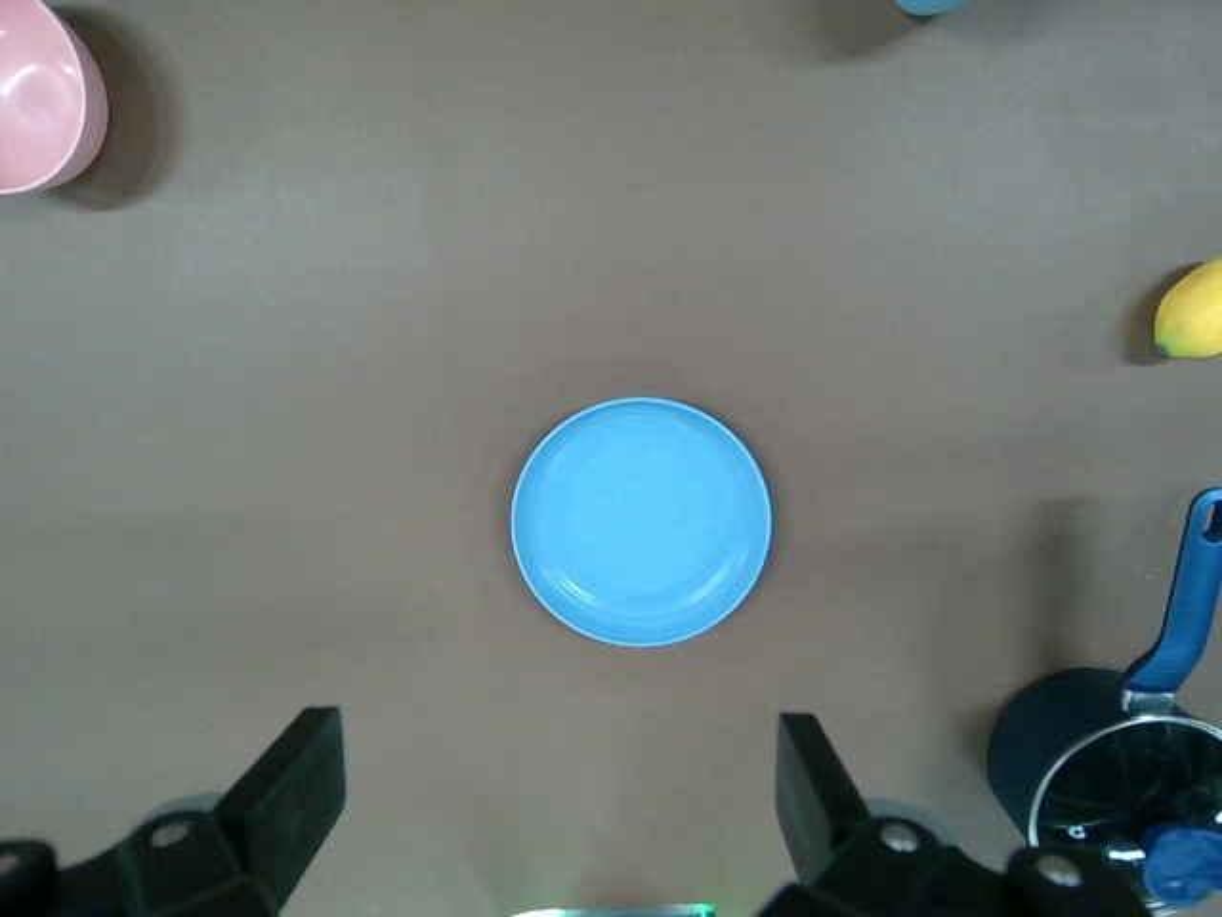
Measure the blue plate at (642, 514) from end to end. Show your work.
Actual size ~ 19.7 cm
Edge pixels: (512, 521), (770, 521)
Apparent size = 770 - 512 = 258 px
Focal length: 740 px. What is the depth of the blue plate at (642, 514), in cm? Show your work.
Depth = focal length * actual size / apparent size = 740 * 19.7 / 258 = 56.5 cm
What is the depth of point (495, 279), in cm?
54.9
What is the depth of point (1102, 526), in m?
0.576
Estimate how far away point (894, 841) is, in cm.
10.3
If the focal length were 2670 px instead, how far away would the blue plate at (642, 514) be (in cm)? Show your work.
Depth = focal length * actual size / apparent size = 2670 * 19.7 / 258 = 203.9 cm
